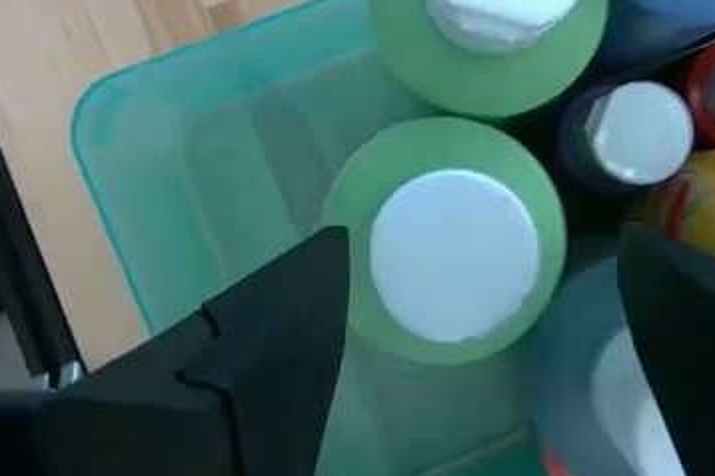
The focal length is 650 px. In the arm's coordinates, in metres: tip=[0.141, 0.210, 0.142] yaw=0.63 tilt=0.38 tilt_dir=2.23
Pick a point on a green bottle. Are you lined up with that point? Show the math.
Green bottle: at (446, 243)
Going straight down, the gripper lands at: (500, 257)
Offset right in the image ~ -0.010 m
Offset up in the image ~ 0.002 m
Image right, in the arm's axes = (cos(yaw), sin(yaw)) = (cos(0.63), sin(0.63)) = (0.808, 0.589)
Image up, in the arm's axes = (-sin(yaw), cos(yaw)) = (-0.589, 0.808)
Move = offset right * image right + offset up * image up = -0.010 * (0.808, 0.589) + 0.002 * (-0.589, 0.808) = (-0.009, -0.004) m
Target = tip + move = (0.141, 0.210) + (-0.009, -0.004) = (0.132, 0.206) m
Length of the move = sqrt((-0.009)**2 + (-0.004)**2) = 0.010 m
Lined up (within 0.02 m)? 0.010 < 0.02, so yes
